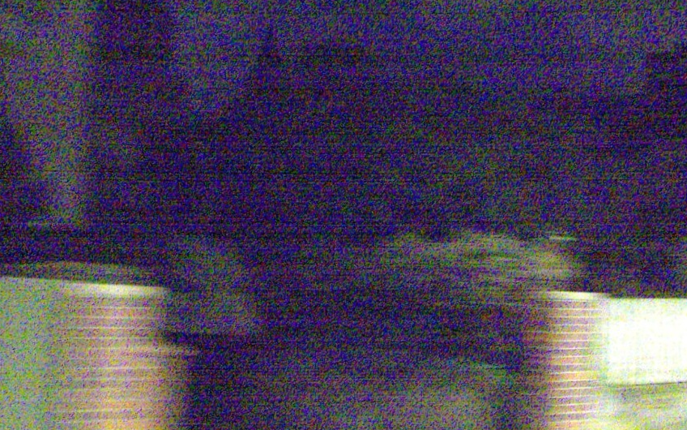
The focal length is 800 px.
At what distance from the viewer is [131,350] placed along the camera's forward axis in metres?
6.52

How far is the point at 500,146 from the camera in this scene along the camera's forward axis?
13.7 meters

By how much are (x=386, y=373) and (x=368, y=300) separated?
133 centimetres

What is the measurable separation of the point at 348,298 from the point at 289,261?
2.60m

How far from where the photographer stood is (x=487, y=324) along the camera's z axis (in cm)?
1006

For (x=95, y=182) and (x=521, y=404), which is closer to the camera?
(x=521, y=404)

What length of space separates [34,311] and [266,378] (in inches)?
445

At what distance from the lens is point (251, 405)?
59.9ft

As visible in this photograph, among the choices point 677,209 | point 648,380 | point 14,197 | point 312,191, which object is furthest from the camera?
point 677,209

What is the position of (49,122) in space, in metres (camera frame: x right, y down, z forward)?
(-6.85, -2.04, 19.31)

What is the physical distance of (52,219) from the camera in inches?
752

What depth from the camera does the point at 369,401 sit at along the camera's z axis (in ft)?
41.7

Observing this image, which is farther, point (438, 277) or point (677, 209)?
point (677, 209)

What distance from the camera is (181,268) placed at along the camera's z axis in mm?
17572

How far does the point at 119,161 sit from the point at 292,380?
41.2ft

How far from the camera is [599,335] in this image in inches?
341

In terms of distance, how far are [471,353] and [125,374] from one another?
5.16 metres

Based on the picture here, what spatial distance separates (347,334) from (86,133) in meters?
11.5

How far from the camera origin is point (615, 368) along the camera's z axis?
8.77m

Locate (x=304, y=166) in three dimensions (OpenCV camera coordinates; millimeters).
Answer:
(-782, -917, 16367)

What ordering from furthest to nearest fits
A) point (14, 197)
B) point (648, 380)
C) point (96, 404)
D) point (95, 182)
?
point (95, 182)
point (14, 197)
point (648, 380)
point (96, 404)

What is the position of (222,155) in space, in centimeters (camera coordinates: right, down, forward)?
(-469, -218, 3180)
